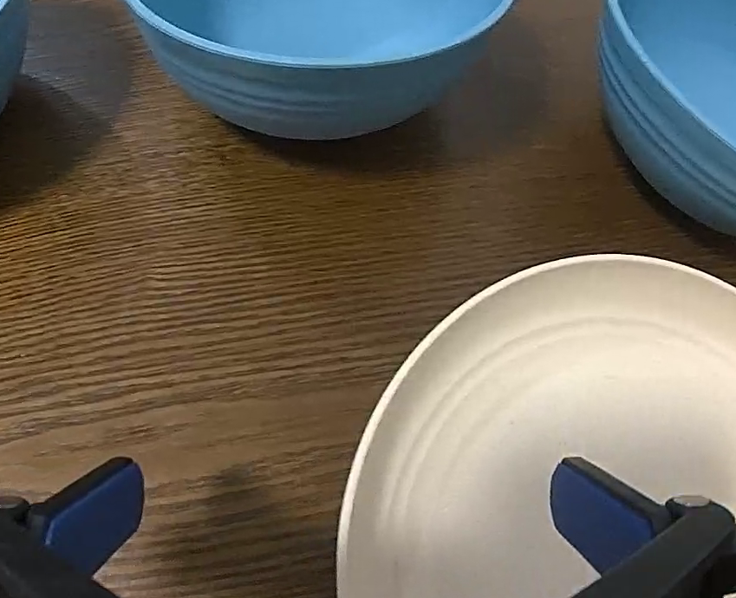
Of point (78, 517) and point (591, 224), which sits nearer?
point (78, 517)

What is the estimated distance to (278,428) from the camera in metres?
0.200

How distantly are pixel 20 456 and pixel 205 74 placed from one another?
137mm

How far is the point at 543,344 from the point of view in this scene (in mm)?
208

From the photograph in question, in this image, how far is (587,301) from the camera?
8.29 inches

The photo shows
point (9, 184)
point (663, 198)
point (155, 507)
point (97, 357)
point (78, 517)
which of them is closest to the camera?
point (78, 517)

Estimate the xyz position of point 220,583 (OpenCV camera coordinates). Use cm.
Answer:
(-4.3, 8.4, 17.5)

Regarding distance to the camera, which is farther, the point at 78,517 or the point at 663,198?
the point at 663,198

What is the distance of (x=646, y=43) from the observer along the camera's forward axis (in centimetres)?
26.5

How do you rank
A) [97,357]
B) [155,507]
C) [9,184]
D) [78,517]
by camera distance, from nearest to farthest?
1. [78,517]
2. [155,507]
3. [97,357]
4. [9,184]

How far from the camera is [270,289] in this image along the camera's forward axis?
222 millimetres

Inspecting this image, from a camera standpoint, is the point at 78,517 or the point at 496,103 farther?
the point at 496,103

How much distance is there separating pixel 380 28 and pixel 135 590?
0.246 meters

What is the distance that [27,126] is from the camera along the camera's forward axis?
247mm

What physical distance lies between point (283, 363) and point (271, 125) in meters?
0.081

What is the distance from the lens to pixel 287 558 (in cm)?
18.1

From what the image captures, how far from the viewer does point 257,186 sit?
242 millimetres

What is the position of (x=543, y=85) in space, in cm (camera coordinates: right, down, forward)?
(8.3, -10.1, 28.7)

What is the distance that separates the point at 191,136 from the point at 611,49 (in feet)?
0.552

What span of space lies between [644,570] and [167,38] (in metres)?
0.184

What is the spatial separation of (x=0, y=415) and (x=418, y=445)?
13.8 centimetres

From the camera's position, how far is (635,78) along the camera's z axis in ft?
0.671

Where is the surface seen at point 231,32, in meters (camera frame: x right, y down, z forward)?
(-0.060, -0.119, 0.268)
